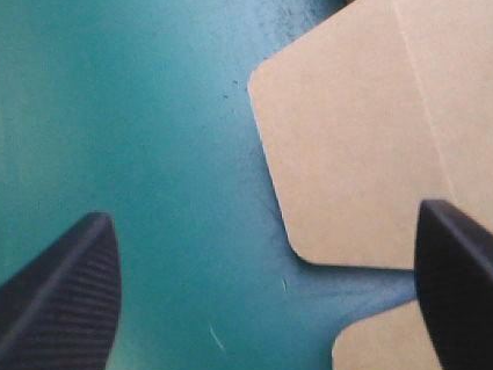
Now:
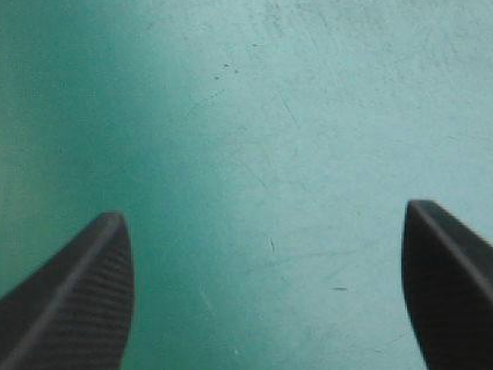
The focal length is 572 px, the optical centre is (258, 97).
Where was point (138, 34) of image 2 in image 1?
[142, 44]
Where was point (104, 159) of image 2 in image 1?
[112, 187]
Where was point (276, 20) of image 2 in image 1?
[289, 29]
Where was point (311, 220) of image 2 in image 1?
[326, 257]
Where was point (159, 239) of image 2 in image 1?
[170, 275]
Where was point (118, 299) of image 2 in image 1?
on the gripper
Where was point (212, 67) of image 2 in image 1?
[221, 84]
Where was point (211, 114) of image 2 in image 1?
[221, 137]
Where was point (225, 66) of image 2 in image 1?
[235, 83]
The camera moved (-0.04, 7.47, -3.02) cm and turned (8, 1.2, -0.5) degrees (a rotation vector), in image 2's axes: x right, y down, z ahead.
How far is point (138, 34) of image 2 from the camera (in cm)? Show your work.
Match in image 1: (142, 44)
Lens distortion: small
Corrected for the turn = (142, 44) rotated by (-8, -1.2, 0.5) degrees = (130, 123)
Disparity in y = 123 - 34 = 89 px
Pixels from centre = 123 - 97 = 26 px
Depth = (focal length * move down - pixels from centre * move ahead) / disparity = (572 * 7.47 - 26 * (-3.02)) / 89 = (4272.84 - (-78.52)) / 89 = 4351.36 / 89 = 48.9 cm
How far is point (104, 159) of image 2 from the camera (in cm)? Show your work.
Match in image 1: (112, 187)
Lens distortion: small
Corrected for the turn = (112, 187) rotated by (-8, -1.2, 0.5) degrees = (93, 271)
Disparity in y = 271 - 159 = 112 px
Pixels from centre = 271 - 97 = 174 px
Depth = (focal length * move down - pixels from centre * move ahead) / disparity = (572 * 7.47 - 174 * (-3.02)) / 112 = (4272.84 - (-525.48)) / 112 = 4798.32 / 112 = 42.8 cm
